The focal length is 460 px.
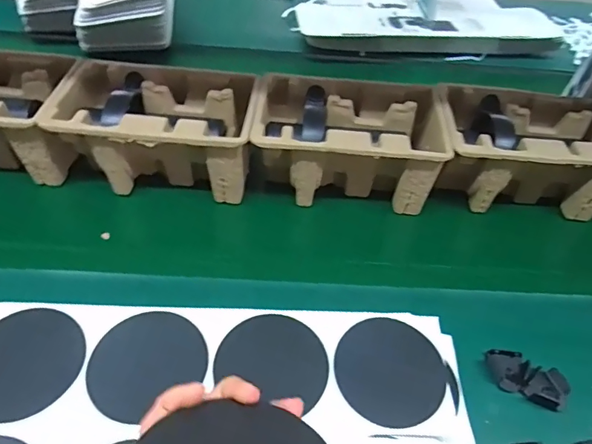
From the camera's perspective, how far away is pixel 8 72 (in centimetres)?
60.5

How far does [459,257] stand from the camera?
0.612m

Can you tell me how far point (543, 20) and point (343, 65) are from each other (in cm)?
46.5

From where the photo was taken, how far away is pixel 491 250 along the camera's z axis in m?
0.604

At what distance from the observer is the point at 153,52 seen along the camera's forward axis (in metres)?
0.852

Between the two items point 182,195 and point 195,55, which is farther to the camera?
point 195,55

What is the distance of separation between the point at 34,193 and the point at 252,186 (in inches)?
10.88

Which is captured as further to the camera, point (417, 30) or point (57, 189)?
point (417, 30)

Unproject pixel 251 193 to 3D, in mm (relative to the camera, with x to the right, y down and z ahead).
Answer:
(-59, -38, 619)

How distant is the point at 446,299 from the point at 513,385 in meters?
0.127

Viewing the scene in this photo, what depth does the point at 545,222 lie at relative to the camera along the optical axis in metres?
0.609

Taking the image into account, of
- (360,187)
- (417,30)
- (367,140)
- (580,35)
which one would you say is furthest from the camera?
(580,35)

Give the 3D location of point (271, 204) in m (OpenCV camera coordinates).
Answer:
(-0.032, -0.023, 0.622)

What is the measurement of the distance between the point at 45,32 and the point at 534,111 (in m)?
0.838

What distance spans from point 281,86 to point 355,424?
1.354ft

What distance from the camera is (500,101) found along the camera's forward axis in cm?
59.5

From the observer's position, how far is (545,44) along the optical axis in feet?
2.909

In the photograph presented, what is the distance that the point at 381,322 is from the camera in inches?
16.59

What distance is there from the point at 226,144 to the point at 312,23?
47.8 cm

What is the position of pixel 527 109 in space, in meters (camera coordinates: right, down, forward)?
(0.301, -0.147, 0.591)

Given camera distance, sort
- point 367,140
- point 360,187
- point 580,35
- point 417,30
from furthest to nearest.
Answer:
point 580,35, point 417,30, point 360,187, point 367,140

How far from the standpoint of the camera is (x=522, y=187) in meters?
0.603

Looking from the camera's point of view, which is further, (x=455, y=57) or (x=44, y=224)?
(x=455, y=57)
